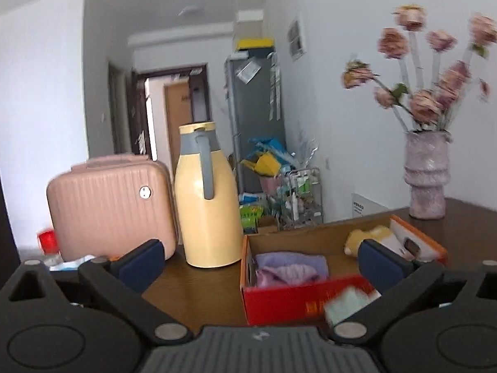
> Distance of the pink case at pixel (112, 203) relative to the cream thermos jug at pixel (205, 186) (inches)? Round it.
9 inches
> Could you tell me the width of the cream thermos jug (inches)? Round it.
Somewhere near 5 inches.
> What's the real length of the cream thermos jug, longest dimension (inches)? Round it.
Roughly 12 inches at its longest.
